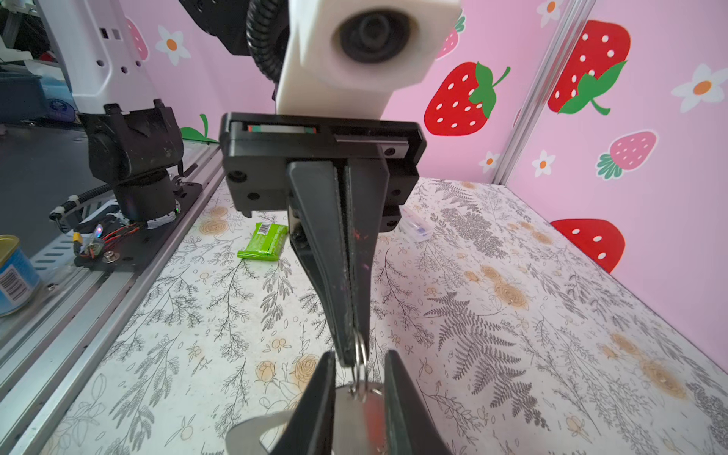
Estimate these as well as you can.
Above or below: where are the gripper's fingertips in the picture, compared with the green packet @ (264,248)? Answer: below
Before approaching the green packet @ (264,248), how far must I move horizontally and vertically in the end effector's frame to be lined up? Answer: left by 12.8 centimetres, then down by 10.2 centimetres
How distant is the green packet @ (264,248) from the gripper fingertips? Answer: ~28.8 centimetres
